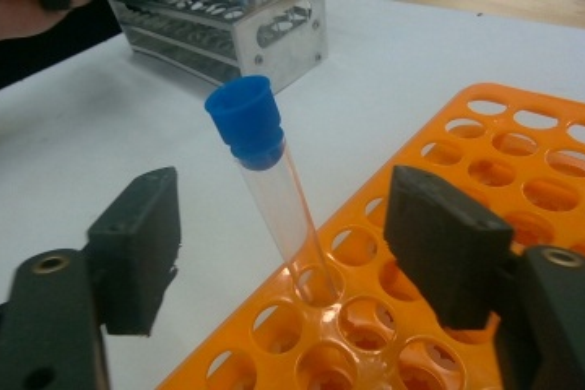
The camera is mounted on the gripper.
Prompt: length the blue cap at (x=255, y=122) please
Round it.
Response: Approximately 2 cm.

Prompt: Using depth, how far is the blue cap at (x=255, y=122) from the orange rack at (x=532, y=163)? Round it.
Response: Approximately 14 cm.

